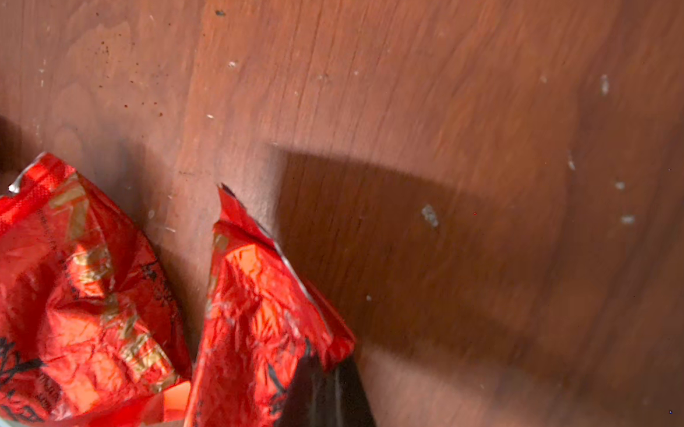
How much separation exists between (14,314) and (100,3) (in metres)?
0.096

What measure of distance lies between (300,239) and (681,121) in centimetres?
9.9

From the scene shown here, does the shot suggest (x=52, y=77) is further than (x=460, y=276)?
Yes

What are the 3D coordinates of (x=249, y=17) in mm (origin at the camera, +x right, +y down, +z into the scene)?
(-28, -55, 111)

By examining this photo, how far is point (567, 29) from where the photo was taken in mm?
89

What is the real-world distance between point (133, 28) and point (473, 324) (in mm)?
138

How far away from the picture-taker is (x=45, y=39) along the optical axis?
5.37 inches

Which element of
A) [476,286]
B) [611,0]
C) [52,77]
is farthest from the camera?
[52,77]

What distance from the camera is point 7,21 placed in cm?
14.0

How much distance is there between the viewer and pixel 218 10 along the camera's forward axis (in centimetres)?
11.3

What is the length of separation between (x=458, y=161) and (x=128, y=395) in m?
0.119

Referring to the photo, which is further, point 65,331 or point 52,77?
point 52,77

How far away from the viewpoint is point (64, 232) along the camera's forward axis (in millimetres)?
116

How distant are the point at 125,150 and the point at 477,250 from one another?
12.2cm

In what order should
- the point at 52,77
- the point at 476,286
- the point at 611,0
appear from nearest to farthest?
1. the point at 611,0
2. the point at 476,286
3. the point at 52,77

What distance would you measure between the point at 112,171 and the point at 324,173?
8.4 cm

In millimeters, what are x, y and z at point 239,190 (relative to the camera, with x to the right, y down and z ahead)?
(-34, -8, 127)

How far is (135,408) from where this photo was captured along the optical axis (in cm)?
13.3

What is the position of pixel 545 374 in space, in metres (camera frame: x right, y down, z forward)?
(0.054, 0.039, 0.113)

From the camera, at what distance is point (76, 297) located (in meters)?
0.121

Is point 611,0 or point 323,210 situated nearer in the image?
point 611,0

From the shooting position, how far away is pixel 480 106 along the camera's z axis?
0.099m

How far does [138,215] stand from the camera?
0.143 metres
